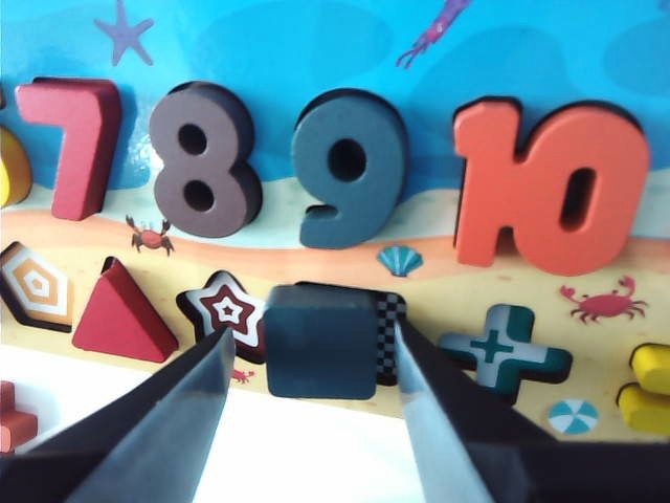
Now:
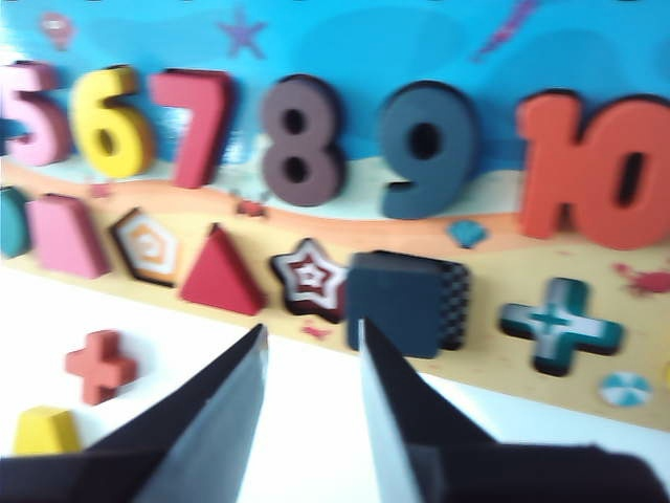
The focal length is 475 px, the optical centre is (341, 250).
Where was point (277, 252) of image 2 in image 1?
[187, 287]
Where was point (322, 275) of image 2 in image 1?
[241, 309]
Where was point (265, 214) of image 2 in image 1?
[169, 245]
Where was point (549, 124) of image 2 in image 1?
[484, 139]
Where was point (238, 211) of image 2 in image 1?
[136, 242]
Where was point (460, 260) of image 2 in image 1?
[392, 289]
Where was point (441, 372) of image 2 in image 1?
[382, 409]
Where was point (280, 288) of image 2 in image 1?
[192, 328]
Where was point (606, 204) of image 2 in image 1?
[550, 227]
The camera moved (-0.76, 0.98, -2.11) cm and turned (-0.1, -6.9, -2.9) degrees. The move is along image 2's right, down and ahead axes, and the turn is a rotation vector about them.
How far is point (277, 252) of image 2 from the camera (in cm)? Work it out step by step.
Same point in image 1: (187, 287)
Lens distortion: small
Corrected for the turn = (187, 287) rotated by (0.1, 6.9, 2.9) degrees = (247, 279)
Parallax in x = 247 - 277 = -30 px
Pixels from centre = 247 - 341 = -94 px
Depth = (focal length × move right - pixels from centre × move ahead) / parallax = (475 × (-0.76) - (-94) × (-2.11)) / (-30) = (-361 - 198.34) / (-30) = -559.34 / (-30) = 18.6 cm
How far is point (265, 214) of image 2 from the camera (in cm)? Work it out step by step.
Same point in image 1: (169, 245)
Lens distortion: small
Corrected for the turn = (169, 245) rotated by (0.1, 6.9, 2.9) degrees = (232, 237)
Parallax in x = 232 - 265 = -33 px
Pixels from centre = 232 - 341 = -109 px
Depth = (focal length × move right - pixels from centre × move ahead) / parallax = (475 × (-0.76) - (-109) × (-2.11)) / (-33) = (-361 - 229.99) / (-33) = -590.99 / (-33) = 17.9 cm
